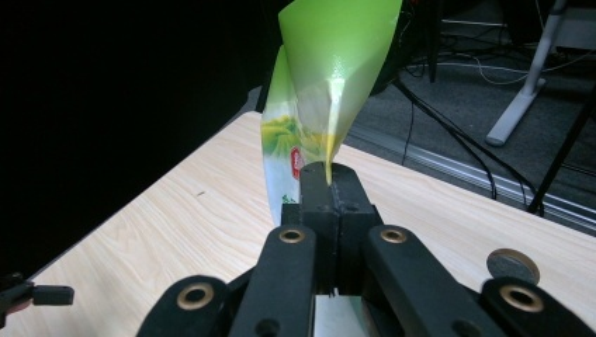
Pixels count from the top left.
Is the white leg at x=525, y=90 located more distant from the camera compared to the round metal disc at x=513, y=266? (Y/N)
Y

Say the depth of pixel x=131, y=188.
Looks like 113.1 centimetres.

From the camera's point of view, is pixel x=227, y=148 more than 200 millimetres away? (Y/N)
Y

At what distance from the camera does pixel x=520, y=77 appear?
That's 150.7 centimetres.

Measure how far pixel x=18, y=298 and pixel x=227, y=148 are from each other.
36.6 centimetres

